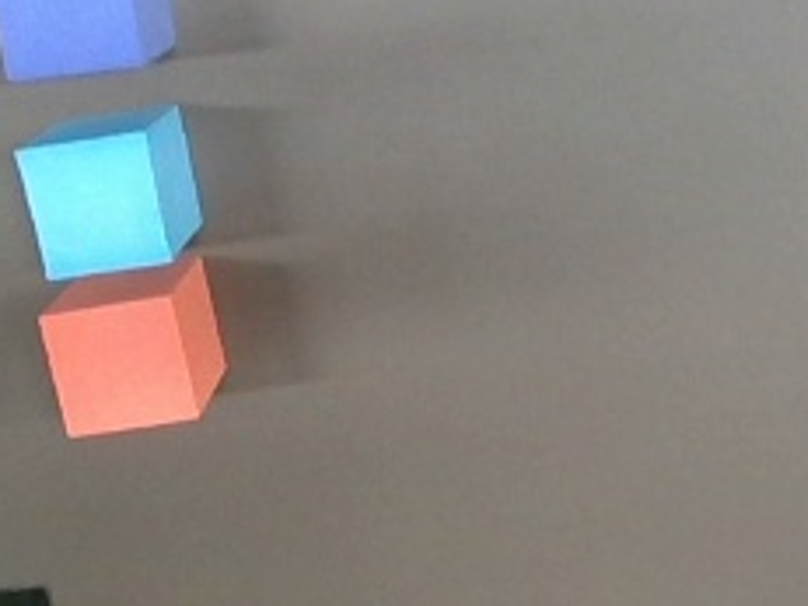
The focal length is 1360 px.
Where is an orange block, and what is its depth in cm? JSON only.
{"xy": [131, 341], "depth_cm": 61.3}
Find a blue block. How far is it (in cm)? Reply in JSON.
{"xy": [106, 176], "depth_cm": 59.4}
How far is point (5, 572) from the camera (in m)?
0.70
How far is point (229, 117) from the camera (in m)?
0.65
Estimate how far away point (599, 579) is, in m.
0.71
